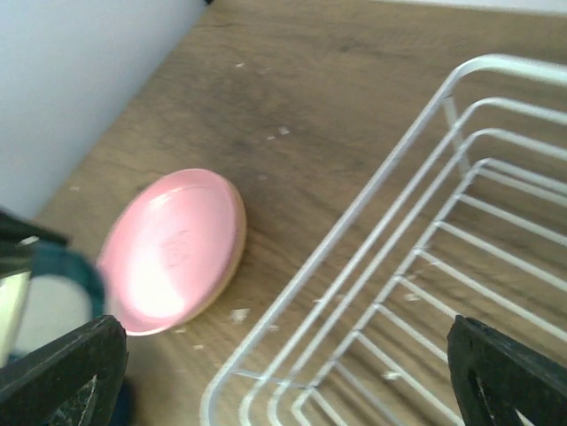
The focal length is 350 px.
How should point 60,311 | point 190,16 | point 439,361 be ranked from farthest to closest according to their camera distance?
point 190,16 > point 439,361 > point 60,311

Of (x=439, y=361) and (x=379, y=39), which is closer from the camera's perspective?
(x=439, y=361)

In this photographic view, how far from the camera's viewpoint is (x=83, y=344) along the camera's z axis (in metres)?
0.075

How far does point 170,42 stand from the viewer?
74.1 centimetres

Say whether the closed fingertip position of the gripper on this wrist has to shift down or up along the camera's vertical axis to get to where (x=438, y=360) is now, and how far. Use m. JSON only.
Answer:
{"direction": "down", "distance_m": 0.082}

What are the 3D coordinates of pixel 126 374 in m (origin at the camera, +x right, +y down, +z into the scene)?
(-0.180, 0.187, 0.395)

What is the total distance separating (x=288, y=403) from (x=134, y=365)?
0.198 m

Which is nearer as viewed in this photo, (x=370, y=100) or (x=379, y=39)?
(x=370, y=100)

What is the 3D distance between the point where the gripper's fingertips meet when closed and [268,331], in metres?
0.262

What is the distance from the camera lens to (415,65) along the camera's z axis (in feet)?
1.328

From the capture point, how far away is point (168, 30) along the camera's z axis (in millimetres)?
729

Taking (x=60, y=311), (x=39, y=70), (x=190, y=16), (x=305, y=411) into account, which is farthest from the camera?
(x=190, y=16)

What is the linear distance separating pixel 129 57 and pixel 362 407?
2.425 ft

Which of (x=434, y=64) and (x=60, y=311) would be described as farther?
(x=434, y=64)

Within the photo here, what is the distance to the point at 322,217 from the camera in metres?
0.373

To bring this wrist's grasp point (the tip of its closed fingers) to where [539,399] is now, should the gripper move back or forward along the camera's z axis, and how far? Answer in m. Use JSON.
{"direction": "back", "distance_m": 0.033}

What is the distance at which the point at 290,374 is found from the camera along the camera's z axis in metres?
0.313

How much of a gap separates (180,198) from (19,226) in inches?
8.58

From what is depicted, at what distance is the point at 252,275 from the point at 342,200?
12.8 centimetres

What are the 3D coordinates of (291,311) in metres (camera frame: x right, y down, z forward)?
(0.009, 0.098, 0.342)

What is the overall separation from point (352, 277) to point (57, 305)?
238mm

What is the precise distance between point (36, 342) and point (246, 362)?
0.663 ft

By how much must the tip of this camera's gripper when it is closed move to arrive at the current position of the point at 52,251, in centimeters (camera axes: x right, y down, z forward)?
(-14.7, -1.0, 12.2)

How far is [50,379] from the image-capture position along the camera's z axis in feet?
0.215

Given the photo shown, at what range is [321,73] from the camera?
1.541 ft

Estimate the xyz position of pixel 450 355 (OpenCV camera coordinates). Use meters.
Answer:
(0.046, 0.039, 0.094)

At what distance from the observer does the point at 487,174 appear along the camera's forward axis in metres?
0.315
